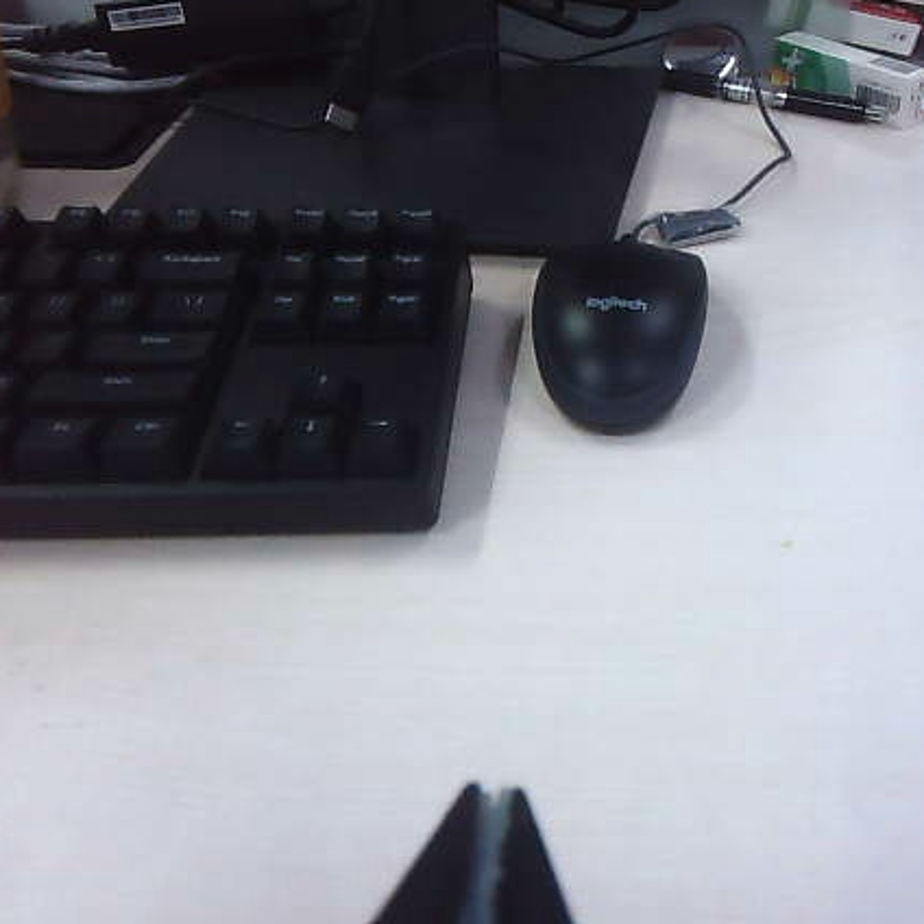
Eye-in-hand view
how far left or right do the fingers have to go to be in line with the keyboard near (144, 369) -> 128 mm to the left
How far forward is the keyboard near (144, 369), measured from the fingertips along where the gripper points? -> Approximately 203 mm
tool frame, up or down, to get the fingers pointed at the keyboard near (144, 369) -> Down
